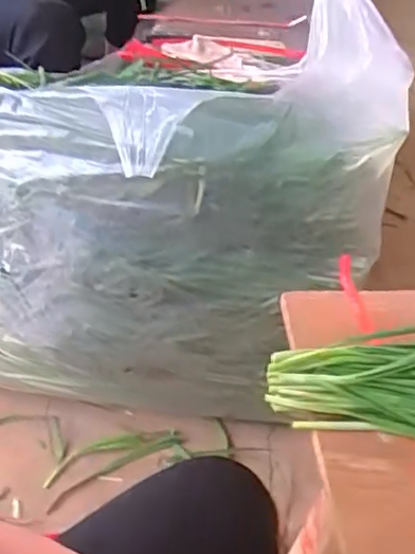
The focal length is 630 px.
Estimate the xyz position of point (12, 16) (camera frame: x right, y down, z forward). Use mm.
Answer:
(-356, -475, 1142)

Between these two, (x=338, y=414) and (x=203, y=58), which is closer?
(x=338, y=414)

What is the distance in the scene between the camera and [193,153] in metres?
0.76

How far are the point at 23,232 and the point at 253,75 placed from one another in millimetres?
445

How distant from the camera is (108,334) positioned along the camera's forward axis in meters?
0.88

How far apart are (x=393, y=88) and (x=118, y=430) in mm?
665

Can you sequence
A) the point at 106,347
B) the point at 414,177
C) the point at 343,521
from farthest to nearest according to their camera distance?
the point at 414,177 → the point at 106,347 → the point at 343,521

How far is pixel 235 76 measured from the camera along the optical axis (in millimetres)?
1010

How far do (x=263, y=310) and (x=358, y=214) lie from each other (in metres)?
0.18

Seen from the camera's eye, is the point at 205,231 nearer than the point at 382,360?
No

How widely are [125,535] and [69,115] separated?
19.36 inches

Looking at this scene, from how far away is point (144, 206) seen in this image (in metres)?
0.80

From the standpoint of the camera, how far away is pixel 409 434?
0.57 meters

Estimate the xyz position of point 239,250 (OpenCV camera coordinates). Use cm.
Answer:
(4.3, -3.5, 83.8)

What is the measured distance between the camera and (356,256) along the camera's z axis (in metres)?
0.87

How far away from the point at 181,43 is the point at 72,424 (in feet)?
2.22

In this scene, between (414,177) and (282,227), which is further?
(414,177)

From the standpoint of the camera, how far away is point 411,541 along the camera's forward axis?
50.0 cm

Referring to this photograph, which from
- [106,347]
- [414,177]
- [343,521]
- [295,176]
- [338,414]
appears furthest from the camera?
[414,177]

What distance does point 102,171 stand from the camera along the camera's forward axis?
78.4 cm

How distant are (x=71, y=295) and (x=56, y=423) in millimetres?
241

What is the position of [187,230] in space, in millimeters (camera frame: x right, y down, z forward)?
(-25, -60, 808)

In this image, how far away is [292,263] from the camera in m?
0.86
